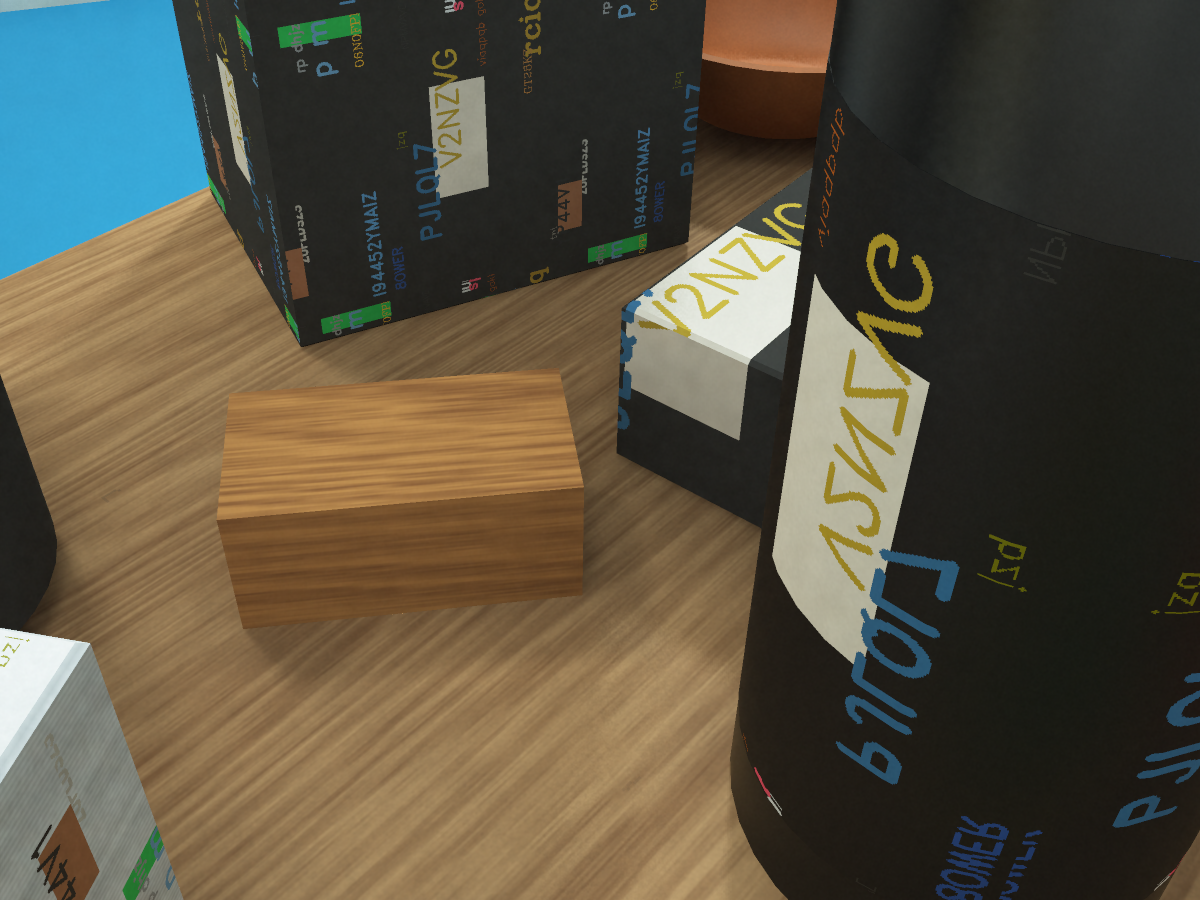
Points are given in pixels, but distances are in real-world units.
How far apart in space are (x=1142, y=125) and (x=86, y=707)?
9.7cm

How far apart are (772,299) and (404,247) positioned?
0.08 metres

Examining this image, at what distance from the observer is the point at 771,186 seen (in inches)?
12.85

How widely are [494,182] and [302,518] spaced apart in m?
0.10

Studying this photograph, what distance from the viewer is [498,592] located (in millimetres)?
216

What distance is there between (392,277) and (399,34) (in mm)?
52

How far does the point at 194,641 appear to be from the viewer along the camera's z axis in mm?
211

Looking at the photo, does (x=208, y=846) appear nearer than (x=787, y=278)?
Yes

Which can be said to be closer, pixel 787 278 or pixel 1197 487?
pixel 1197 487

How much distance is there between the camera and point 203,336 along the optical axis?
0.898 feet

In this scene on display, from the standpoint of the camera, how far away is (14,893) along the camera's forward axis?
10.5 centimetres

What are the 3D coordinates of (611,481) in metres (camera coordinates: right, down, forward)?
(0.002, 0.006, 0.242)

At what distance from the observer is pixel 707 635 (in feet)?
0.70

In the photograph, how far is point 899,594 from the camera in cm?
13.2

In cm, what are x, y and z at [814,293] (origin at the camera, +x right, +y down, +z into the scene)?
(2.1, -1.6, 12.9)

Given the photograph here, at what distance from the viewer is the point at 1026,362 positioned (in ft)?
0.35

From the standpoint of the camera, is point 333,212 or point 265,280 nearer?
point 333,212
